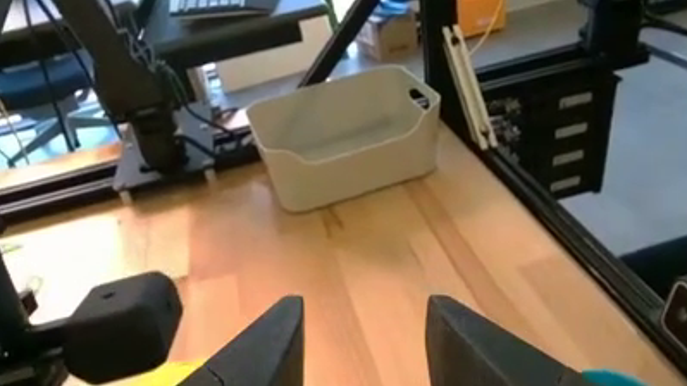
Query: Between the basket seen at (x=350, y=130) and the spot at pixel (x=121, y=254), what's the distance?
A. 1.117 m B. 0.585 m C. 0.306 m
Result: C
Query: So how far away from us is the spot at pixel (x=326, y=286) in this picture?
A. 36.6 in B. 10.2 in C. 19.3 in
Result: C
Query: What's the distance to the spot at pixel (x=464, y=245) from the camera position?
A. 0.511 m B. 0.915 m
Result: A
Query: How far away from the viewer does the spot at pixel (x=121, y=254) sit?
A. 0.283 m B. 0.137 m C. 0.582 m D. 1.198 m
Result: C
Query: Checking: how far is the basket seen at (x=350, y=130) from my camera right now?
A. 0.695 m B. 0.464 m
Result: A
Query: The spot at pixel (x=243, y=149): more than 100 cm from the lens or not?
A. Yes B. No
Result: B
